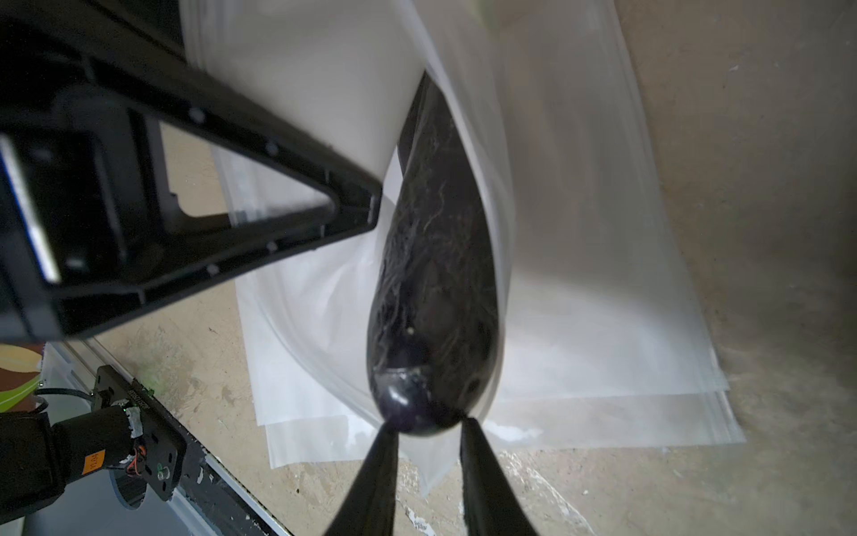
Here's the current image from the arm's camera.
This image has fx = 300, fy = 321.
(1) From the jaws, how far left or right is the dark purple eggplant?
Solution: Seen from the wrist camera, the dark purple eggplant is offset from the fingertips by 0.1 centimeters right.
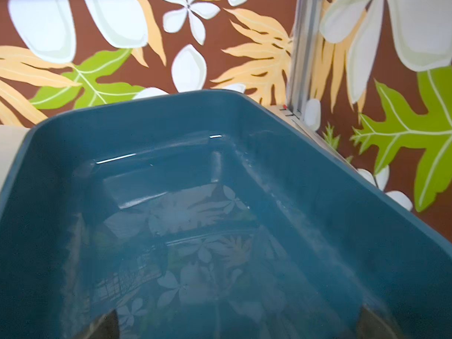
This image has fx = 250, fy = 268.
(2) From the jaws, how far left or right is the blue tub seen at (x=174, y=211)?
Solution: Seen from the wrist camera, the blue tub is offset from the fingertips by 6.7 centimeters left.
